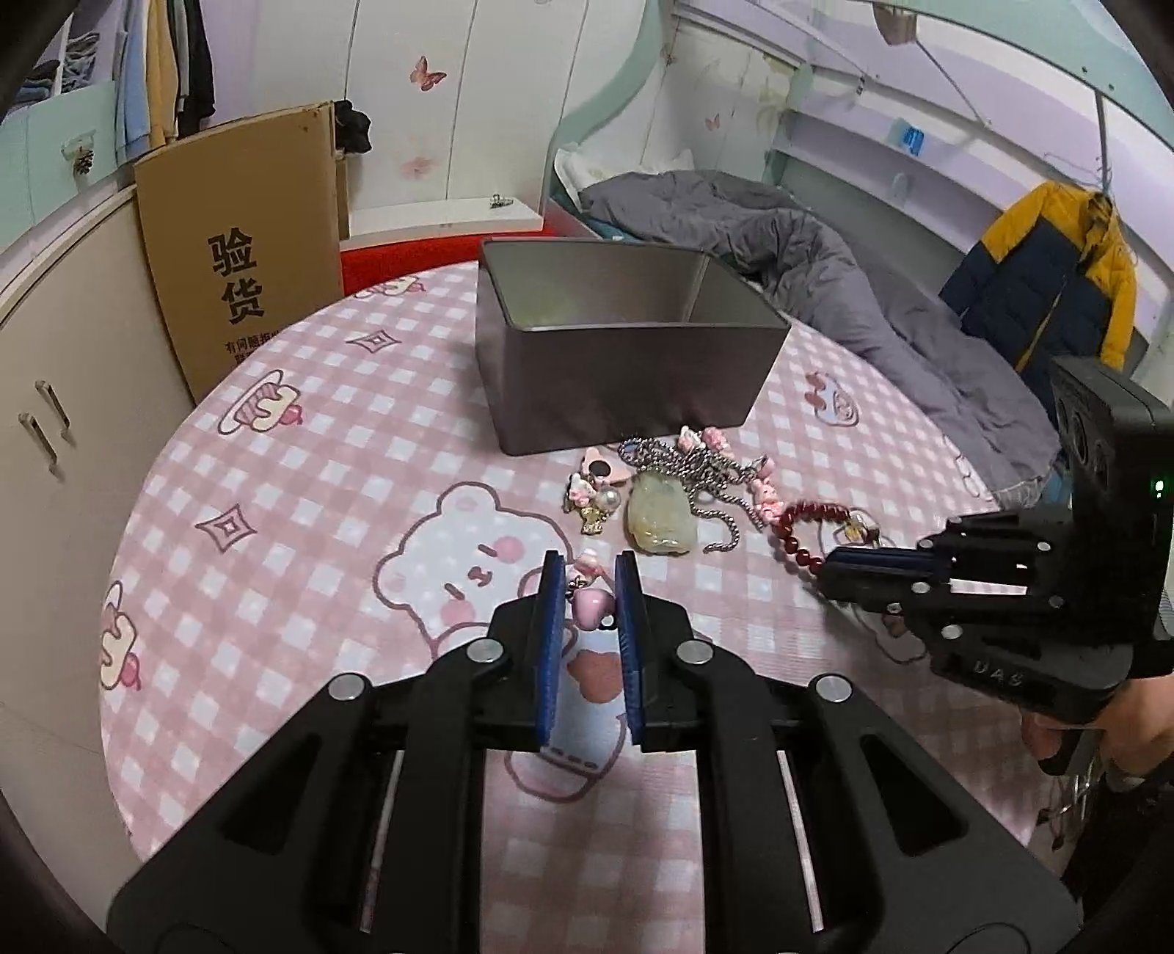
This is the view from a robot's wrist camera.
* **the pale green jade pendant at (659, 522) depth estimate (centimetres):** 18.5
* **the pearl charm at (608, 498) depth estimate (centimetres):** 19.3
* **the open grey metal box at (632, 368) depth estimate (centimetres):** 19.0
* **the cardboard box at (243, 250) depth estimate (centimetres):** 65.3
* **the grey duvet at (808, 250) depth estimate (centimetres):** 97.8
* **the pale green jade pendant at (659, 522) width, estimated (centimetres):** 2.9
